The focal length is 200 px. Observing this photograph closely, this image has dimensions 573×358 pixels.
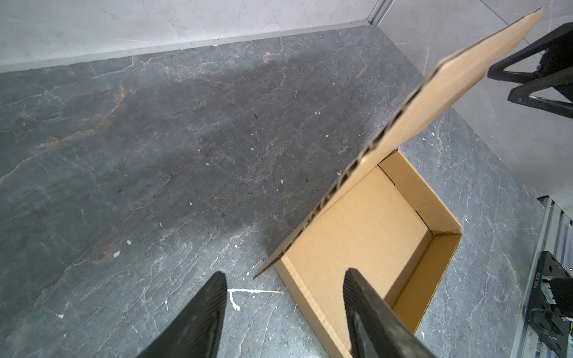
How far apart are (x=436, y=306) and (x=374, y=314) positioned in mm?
353

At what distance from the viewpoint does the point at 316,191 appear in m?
0.33

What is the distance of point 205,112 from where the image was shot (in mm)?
328

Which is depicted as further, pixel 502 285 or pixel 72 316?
pixel 502 285

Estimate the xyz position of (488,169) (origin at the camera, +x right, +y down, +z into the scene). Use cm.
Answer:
(53.1, -0.3, 52.6)

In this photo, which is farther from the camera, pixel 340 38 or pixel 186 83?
pixel 340 38

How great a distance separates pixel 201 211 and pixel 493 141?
0.80 meters

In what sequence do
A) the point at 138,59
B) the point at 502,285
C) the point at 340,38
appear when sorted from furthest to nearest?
1. the point at 340,38
2. the point at 502,285
3. the point at 138,59

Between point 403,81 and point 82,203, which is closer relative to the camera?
point 82,203

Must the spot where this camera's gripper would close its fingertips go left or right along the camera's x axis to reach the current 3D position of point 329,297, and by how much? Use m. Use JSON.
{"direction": "right", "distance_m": 0.057}

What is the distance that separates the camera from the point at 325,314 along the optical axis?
257 millimetres

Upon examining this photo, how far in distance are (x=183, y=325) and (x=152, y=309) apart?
0.652 ft

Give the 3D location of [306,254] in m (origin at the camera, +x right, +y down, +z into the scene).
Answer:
(0.028, 0.109, 0.282)

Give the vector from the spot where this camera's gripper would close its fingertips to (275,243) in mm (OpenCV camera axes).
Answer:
(-14, 43, 182)

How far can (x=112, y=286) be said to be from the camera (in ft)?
0.68

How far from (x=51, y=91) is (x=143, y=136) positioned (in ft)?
0.42

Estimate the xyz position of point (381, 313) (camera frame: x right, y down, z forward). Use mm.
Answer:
(33, 46, 69)

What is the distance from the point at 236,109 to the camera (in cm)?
35.1

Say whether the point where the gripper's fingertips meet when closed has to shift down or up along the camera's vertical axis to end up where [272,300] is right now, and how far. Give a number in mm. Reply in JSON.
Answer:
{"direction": "down", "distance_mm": 99}

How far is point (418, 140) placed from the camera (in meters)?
0.48

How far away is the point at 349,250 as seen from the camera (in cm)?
30.5

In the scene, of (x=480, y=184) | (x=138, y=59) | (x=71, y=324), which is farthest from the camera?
(x=480, y=184)

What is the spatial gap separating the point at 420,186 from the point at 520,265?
295mm

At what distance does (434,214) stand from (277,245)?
0.29 m

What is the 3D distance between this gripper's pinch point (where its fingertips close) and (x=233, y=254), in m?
0.18

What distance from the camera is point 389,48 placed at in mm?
639

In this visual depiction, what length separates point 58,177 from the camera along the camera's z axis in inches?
9.10
